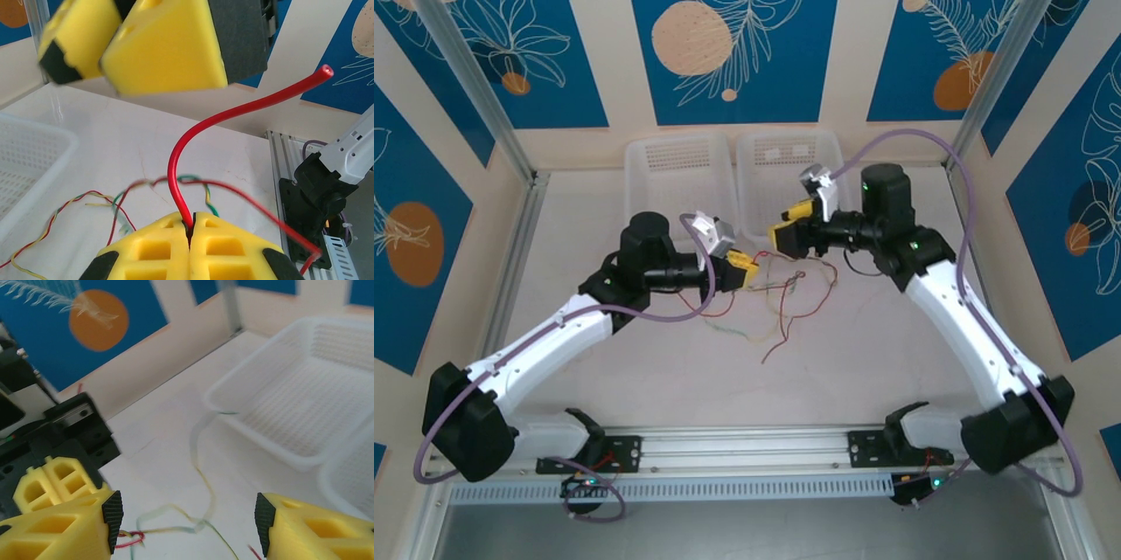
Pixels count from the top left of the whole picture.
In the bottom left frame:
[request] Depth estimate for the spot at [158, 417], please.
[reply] 65.0 centimetres
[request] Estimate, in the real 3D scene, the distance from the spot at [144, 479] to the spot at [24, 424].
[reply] 39.2 centimetres
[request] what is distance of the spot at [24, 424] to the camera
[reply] 15.8 centimetres
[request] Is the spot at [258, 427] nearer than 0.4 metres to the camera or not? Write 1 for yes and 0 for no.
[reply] 0
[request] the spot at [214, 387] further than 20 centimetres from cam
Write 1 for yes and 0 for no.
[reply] 1
